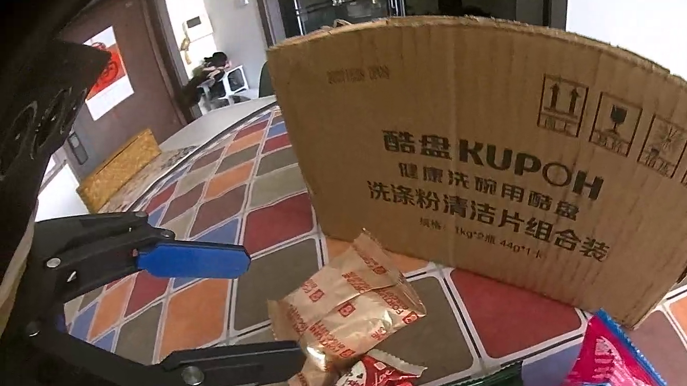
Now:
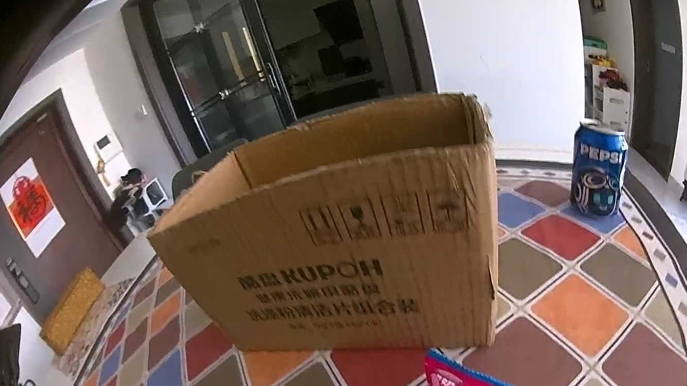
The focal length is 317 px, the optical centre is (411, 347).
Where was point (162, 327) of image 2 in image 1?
[220, 194]
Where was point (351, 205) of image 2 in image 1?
[616, 102]
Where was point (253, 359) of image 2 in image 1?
[339, 250]
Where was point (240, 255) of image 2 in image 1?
[410, 100]
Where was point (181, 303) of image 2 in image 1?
[251, 174]
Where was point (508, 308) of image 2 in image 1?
hidden
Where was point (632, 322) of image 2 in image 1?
out of view
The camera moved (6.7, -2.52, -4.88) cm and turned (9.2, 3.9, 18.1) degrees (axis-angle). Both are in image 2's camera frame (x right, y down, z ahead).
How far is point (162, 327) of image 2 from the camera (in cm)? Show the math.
In image 1: (220, 194)
Lens distortion: too large to triangulate
Depth ≈ 34.6 cm
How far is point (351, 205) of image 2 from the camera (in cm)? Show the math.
In image 1: (616, 102)
Lens distortion: too large to triangulate
Depth ≈ 13.6 cm
